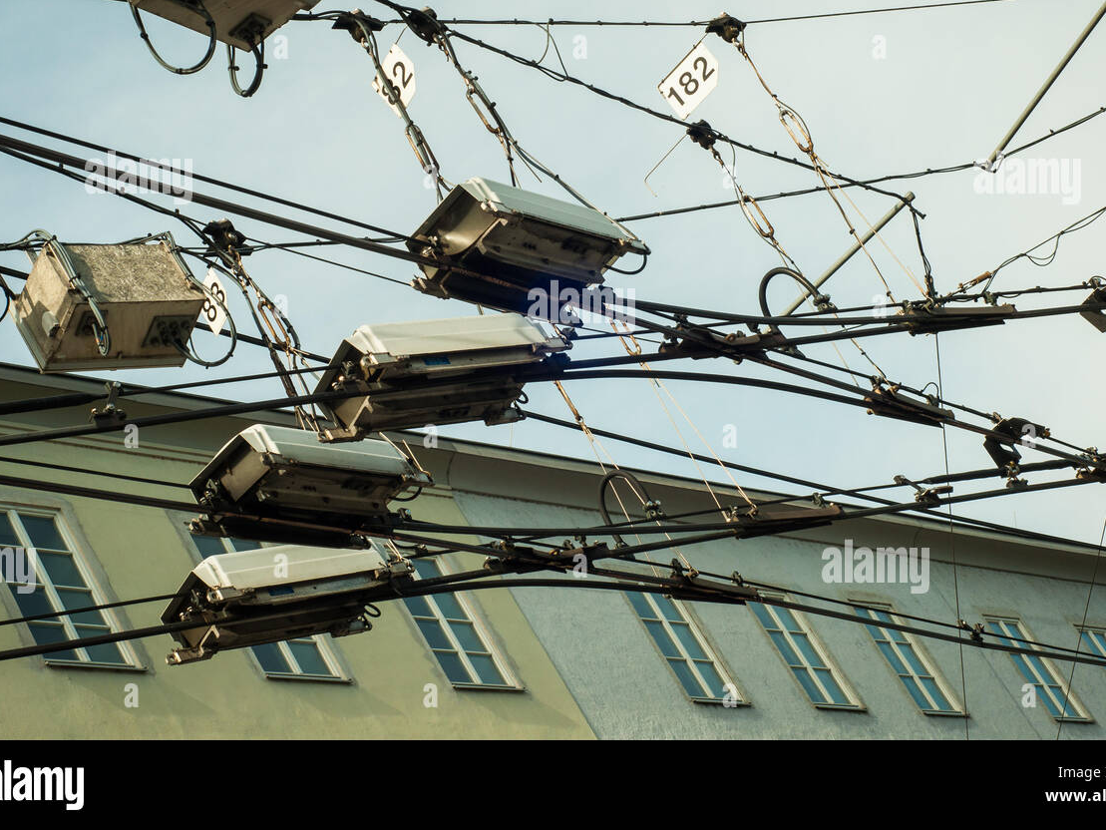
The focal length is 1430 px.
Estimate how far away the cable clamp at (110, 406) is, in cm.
744.1
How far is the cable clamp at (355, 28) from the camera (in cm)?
905.5
